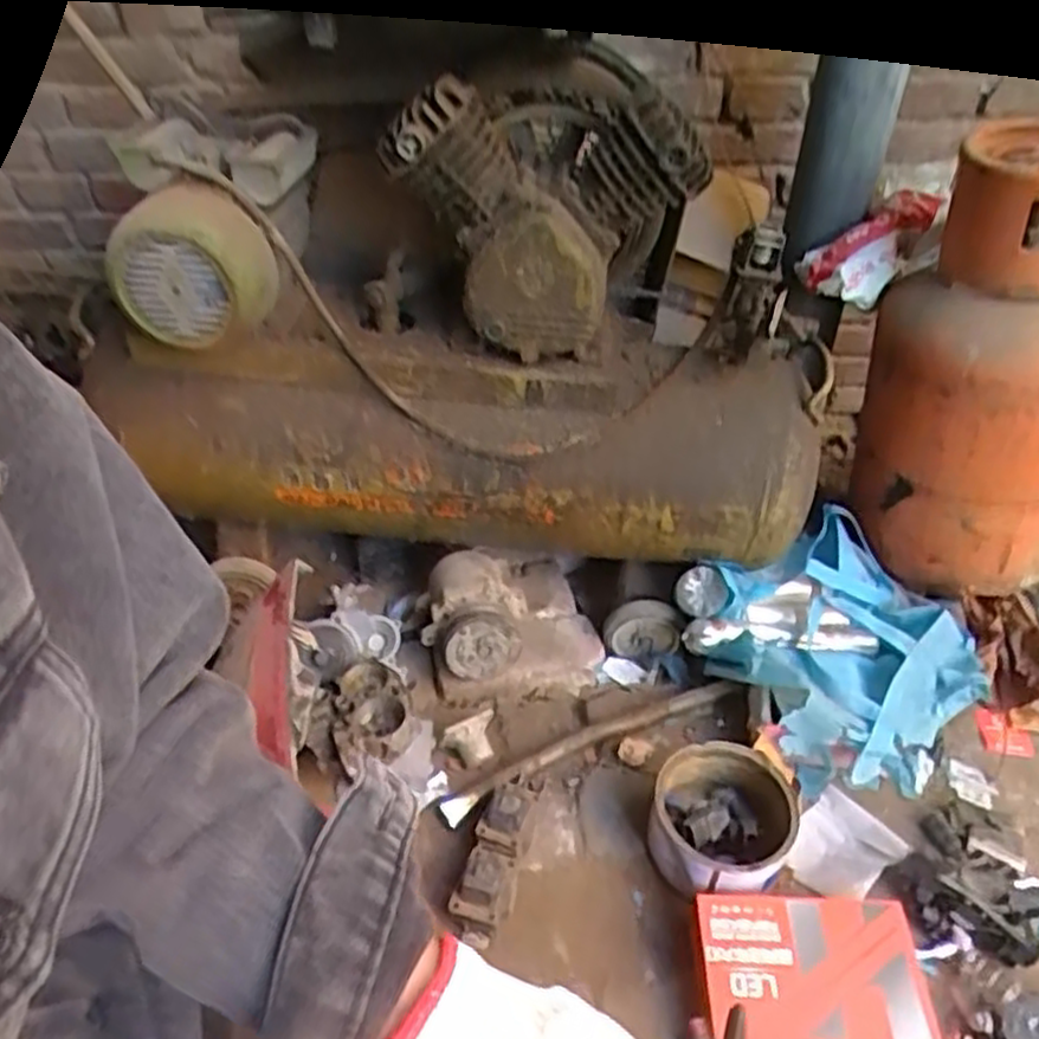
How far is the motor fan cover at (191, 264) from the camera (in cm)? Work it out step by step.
Opposite edges: (147, 194), (222, 339)
Physical span ≈ 16.7 cm
Span in the image = √((222 - 147)² + (339 - 194)²) = 163 px
Focal length ≈ 860 px
Distance = focal length · physical span / span in the image = 860 · 16.7 / 163 = 88.1 cm
